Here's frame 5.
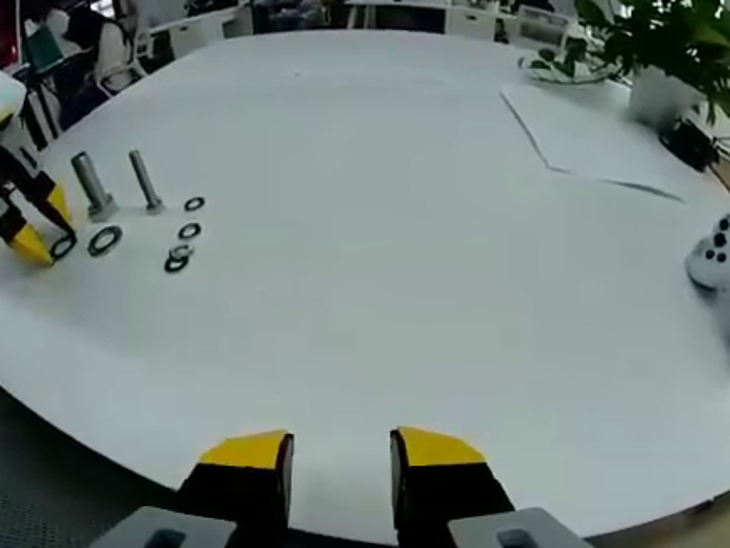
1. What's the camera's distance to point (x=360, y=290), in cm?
20.7
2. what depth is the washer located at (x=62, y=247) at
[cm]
23.7
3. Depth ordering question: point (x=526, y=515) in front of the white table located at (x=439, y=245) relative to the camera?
Yep
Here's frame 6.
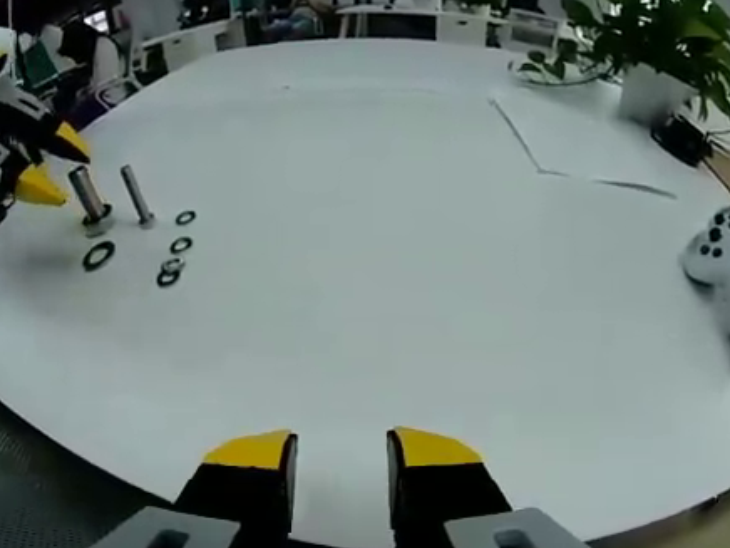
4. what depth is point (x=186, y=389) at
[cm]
16.4
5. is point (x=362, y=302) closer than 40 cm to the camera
Yep
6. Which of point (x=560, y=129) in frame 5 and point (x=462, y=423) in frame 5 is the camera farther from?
point (x=560, y=129) in frame 5
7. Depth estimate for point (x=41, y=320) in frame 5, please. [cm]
18.1
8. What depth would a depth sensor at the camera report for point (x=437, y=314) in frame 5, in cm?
19.6
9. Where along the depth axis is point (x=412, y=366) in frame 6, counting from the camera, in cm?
17.6
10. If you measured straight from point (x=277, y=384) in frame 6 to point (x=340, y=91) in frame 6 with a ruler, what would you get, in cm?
46.8
